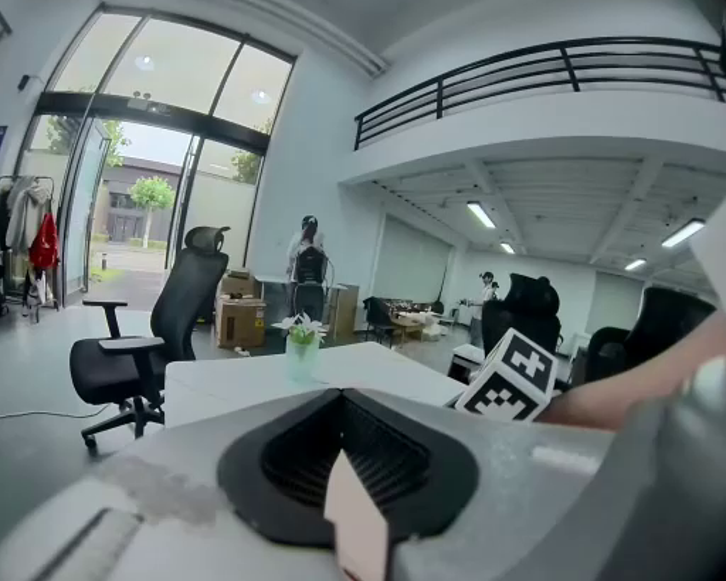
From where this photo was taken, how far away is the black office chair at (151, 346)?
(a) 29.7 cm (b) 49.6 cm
b

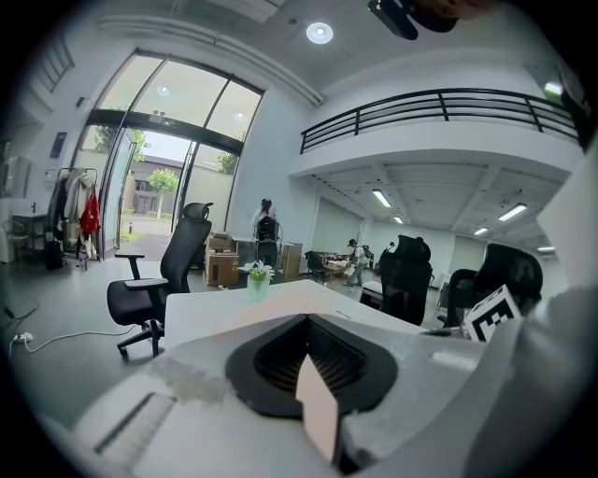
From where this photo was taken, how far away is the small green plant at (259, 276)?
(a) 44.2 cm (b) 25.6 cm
a

